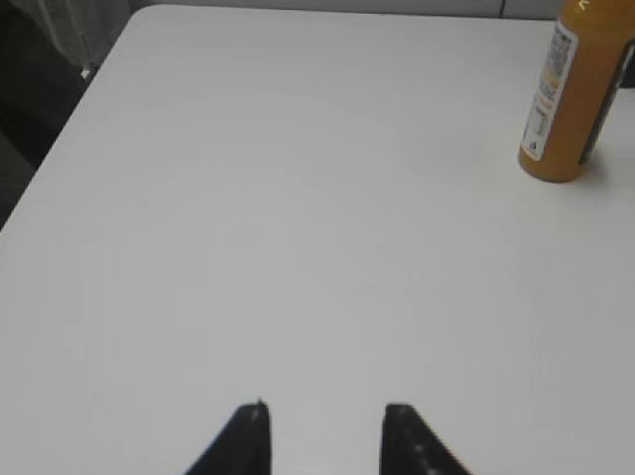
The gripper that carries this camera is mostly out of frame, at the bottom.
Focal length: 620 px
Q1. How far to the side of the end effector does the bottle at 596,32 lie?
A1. Just about 17.8 centimetres right.

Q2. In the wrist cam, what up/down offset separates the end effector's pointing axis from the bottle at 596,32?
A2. Roughly 8.5 centimetres up.

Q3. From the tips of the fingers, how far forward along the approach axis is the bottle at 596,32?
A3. The bottle at 596,32 is 33.7 centimetres ahead.

